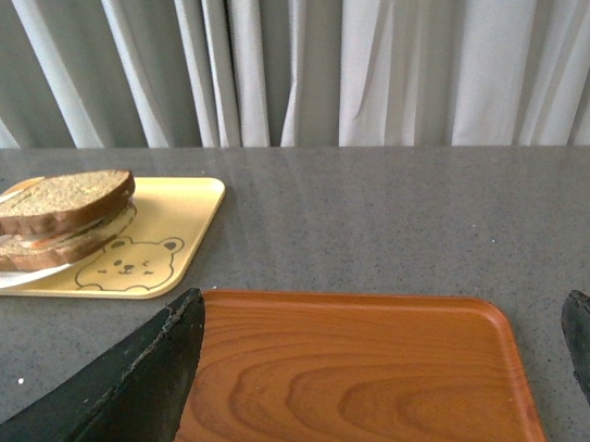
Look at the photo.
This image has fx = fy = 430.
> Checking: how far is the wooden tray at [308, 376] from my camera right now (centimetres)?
35.0 centimeters
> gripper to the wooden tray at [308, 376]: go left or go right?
left
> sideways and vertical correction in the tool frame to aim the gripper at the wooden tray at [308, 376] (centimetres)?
left by 4.1 centimeters / down by 22.6 centimeters
